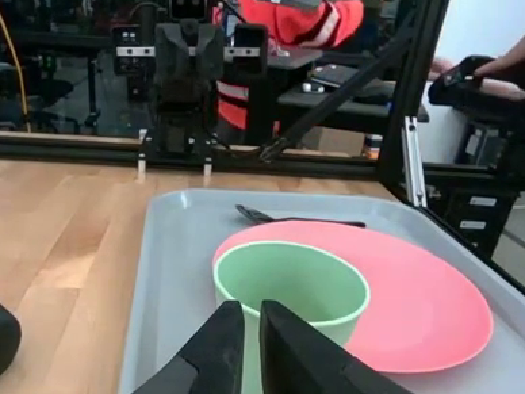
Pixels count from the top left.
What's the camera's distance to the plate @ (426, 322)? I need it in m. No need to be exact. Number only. 0.40
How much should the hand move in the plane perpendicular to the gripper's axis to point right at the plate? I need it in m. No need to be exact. 0.19 to the right, 0.15 down
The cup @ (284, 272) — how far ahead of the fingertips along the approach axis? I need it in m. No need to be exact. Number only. 0.15
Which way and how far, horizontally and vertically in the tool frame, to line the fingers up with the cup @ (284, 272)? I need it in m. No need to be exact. 0.04 to the right, 0.05 down
